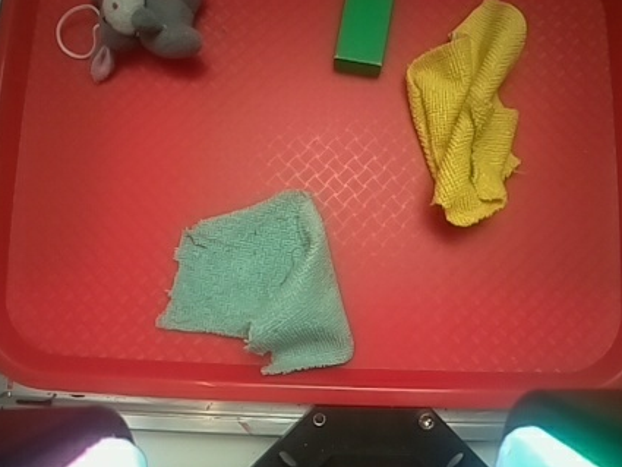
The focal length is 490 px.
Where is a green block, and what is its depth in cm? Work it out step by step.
Location: (366, 24)
Edge pixels: (341, 20), (390, 29)
Span in pixels = sqrt((390 - 341)**2 + (29 - 20)**2) = 50 px
Real span ~ 3.1 cm
Distance = focal length * real span / span in pixels = 490 * 3.1 / 50 = 30.4 cm
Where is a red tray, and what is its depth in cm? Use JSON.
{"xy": [25, 324], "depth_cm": 29.4}
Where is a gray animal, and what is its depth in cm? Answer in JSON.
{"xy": [148, 18], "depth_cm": 26.3}
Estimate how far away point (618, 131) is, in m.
0.294
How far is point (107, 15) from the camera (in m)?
0.267
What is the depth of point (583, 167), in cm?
29.4
